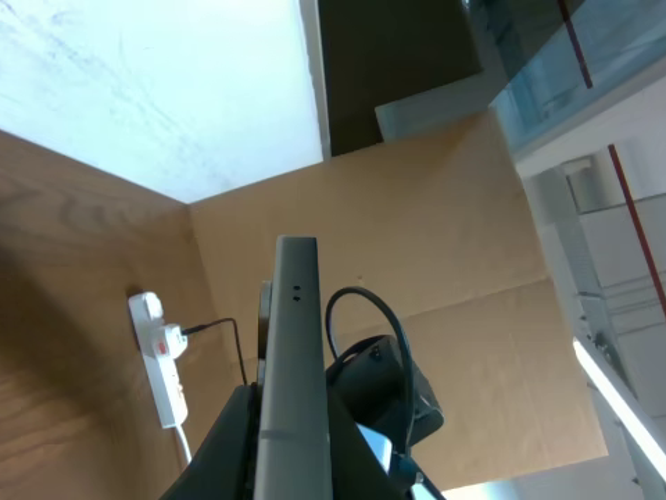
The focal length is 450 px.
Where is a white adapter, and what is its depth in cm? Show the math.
Position in the image: (163, 340)
Endpoints: (148, 294), (184, 418)
Span in the image = √((184 - 148)² + (418 - 294)²) = 129 px
True span ≈ 20.4 cm
Distance from the camera = focal length · true span / span in the image = 450 · 20.4 / 129 = 71.2 cm
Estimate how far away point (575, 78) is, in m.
2.863
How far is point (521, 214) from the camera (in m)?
1.016
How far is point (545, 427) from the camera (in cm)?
100.2
